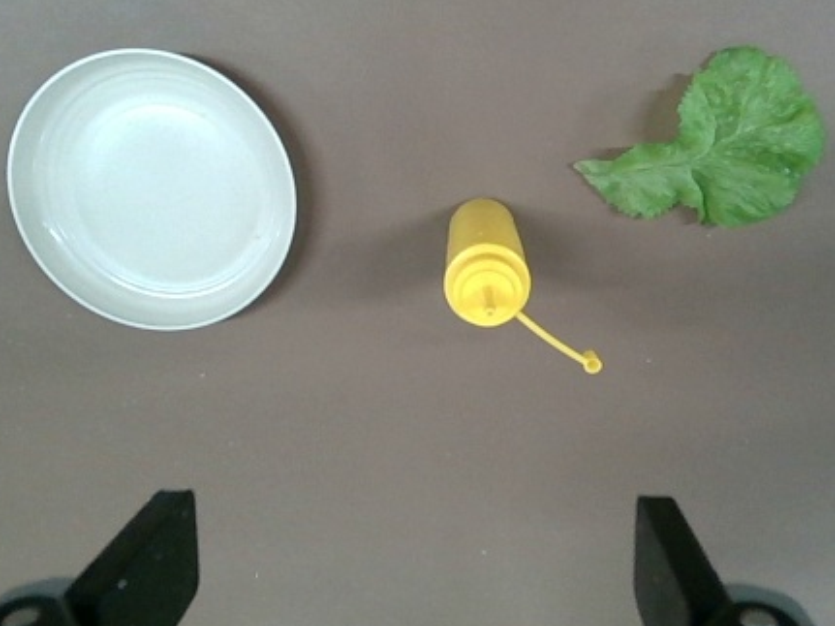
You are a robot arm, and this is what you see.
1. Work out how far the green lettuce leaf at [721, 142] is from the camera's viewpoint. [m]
0.521 m
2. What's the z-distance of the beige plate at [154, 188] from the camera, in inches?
21.0 in
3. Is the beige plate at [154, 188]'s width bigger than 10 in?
No
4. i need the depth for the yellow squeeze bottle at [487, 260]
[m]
0.405 m
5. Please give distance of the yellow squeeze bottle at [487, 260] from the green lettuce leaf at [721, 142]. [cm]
21.7 cm
